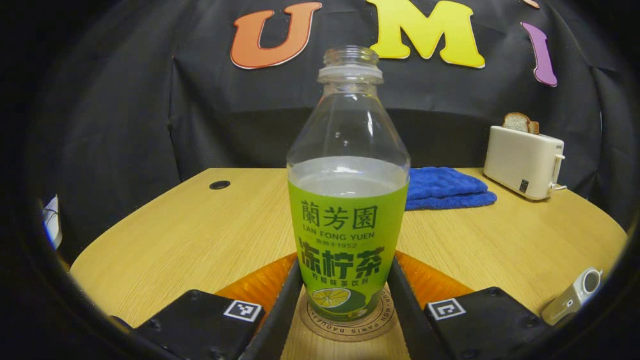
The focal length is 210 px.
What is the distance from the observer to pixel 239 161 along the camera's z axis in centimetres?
60.7

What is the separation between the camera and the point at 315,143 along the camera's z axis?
87 millimetres

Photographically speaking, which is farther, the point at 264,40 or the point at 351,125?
the point at 264,40

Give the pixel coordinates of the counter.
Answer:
[189,239]

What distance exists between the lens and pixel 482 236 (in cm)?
21.2

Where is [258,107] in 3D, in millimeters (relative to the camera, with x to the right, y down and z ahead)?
(-181, -230, 533)

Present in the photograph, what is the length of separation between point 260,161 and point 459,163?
1.946 ft

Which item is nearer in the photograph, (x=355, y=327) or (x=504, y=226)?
(x=355, y=327)

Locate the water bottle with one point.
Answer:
[348, 195]

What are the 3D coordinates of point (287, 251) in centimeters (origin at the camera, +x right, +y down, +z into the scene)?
(-4.1, 9.9, 23.5)

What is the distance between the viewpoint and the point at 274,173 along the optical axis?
54.0 cm

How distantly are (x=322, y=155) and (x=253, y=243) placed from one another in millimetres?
218

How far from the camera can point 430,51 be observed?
39.4cm

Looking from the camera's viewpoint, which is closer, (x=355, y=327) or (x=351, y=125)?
(x=351, y=125)

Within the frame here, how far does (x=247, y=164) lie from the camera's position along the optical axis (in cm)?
60.6

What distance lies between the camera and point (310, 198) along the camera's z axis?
3.34 inches

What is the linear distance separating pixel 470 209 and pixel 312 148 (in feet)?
1.131

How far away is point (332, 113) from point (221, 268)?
0.224 metres

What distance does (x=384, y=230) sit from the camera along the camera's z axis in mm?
87
